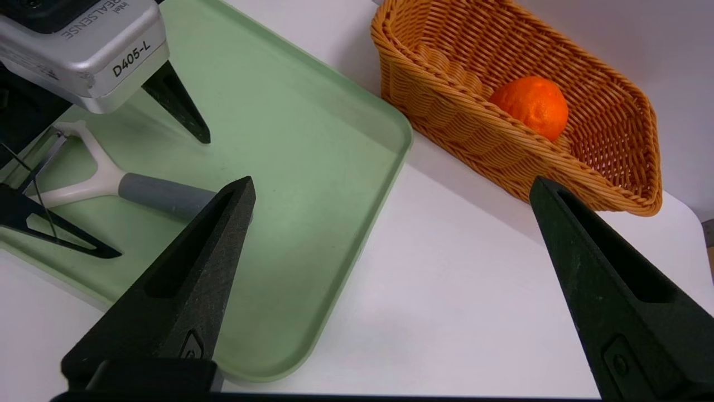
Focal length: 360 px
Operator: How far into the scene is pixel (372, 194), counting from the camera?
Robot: From where the picture was taken, pixel (372, 194) is about 31.5 centimetres away.
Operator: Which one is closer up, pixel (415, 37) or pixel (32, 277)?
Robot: Between pixel (415, 37) and pixel (32, 277), the one that comes first in depth is pixel (32, 277).
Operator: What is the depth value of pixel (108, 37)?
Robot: Seen from the camera, pixel (108, 37) lies at a depth of 13.0 centimetres.
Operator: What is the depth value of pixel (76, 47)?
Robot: Pixel (76, 47) lies at roughly 12.7 centimetres from the camera.
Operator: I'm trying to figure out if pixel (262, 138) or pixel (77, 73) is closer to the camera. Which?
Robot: In the depth comparison of pixel (262, 138) and pixel (77, 73), the closer one is pixel (77, 73).
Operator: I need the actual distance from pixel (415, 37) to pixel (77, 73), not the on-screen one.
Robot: The 3D distance between pixel (415, 37) and pixel (77, 73) comes to 35.6 centimetres.
